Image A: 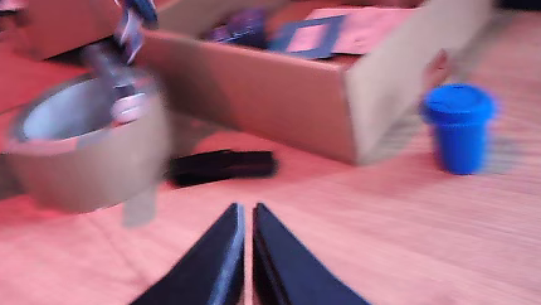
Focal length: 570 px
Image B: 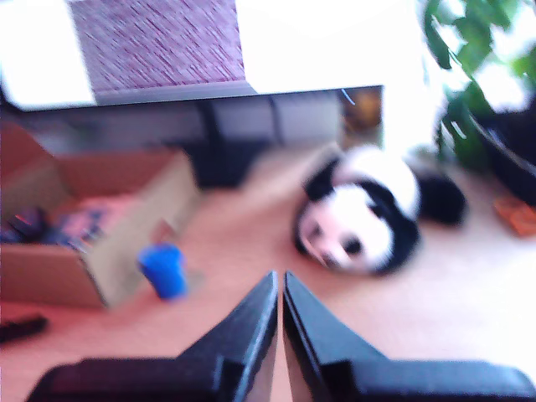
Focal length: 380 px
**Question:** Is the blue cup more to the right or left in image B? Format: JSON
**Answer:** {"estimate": "left"}

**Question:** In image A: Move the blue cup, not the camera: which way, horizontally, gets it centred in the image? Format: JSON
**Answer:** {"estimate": "left"}

